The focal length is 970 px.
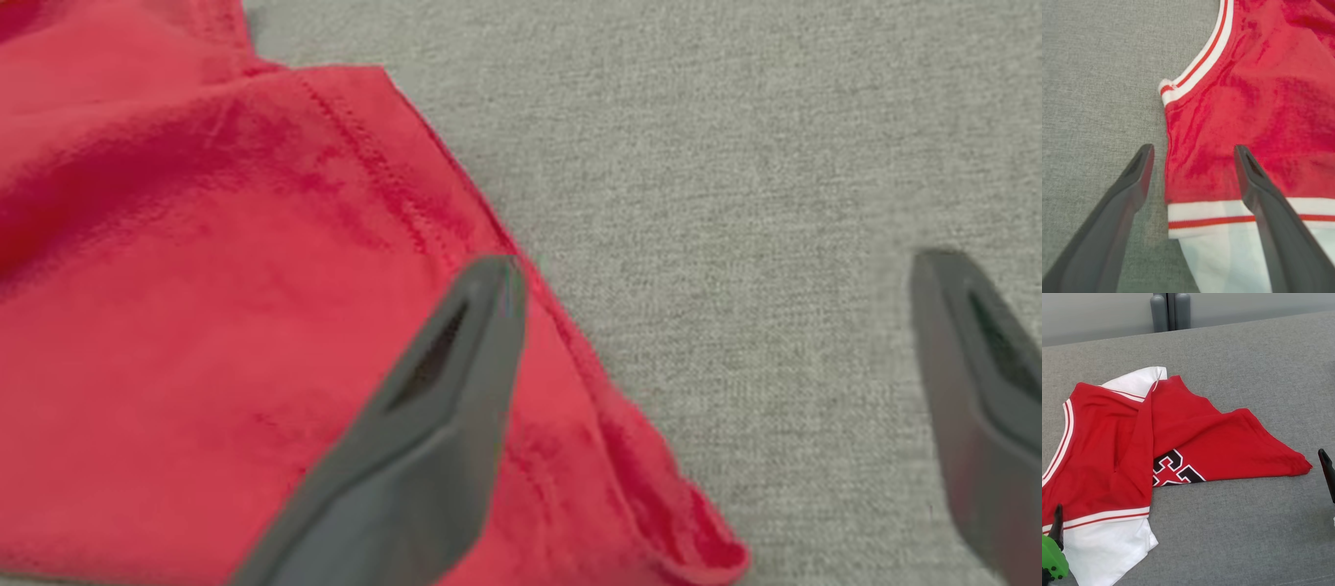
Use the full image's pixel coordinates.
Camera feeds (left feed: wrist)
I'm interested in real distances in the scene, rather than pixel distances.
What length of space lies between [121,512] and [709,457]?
0.388 feet

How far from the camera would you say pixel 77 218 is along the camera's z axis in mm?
257

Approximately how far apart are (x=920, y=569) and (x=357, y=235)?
0.142 metres

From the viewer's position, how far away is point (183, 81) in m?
0.285

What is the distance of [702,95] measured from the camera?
9.60 inches

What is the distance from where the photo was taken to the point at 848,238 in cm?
19.7

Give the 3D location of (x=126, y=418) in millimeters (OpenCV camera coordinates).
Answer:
(-84, 26, 226)

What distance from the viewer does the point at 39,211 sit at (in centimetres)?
25.7

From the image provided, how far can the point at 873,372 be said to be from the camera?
17.6 cm

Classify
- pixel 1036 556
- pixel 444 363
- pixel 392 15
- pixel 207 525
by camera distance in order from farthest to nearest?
pixel 392 15
pixel 207 525
pixel 444 363
pixel 1036 556

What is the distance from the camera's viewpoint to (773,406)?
17.8cm

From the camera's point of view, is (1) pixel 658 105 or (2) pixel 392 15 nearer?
(1) pixel 658 105

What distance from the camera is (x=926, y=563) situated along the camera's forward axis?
0.498 feet

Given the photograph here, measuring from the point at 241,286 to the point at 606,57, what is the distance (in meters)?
0.113

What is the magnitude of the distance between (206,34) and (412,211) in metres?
0.135

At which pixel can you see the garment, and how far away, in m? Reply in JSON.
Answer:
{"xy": [94, 286], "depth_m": 0.254}

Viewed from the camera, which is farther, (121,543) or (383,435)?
(121,543)

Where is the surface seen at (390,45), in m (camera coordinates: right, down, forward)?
(-0.041, -0.079, 0.313)
